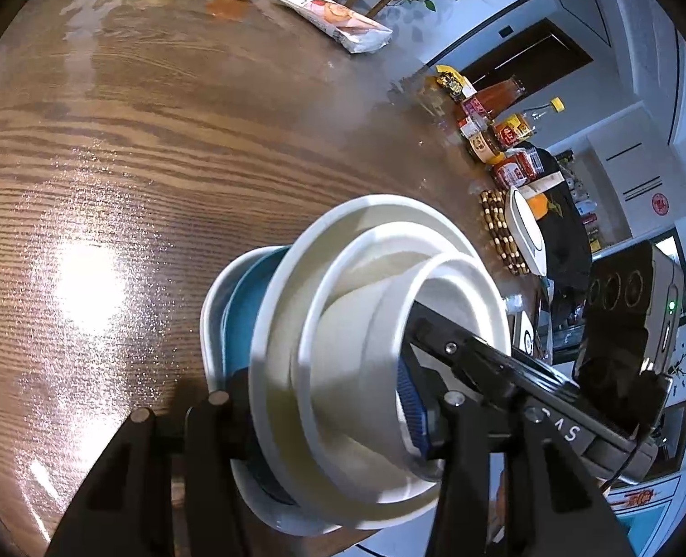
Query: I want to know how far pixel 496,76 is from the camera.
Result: ~235.1 centimetres.
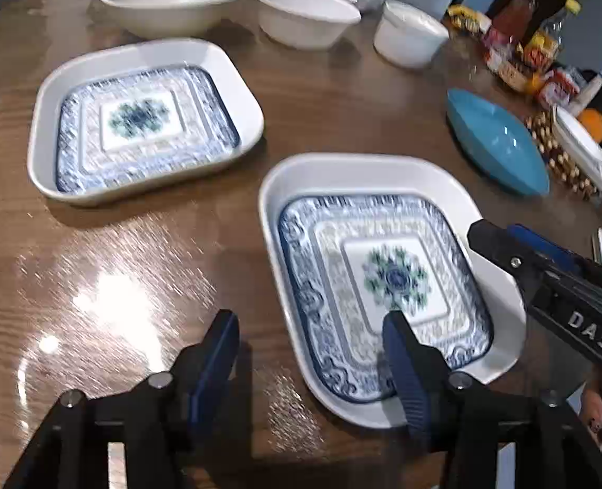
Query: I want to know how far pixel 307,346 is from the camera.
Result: ~13.6 centimetres.
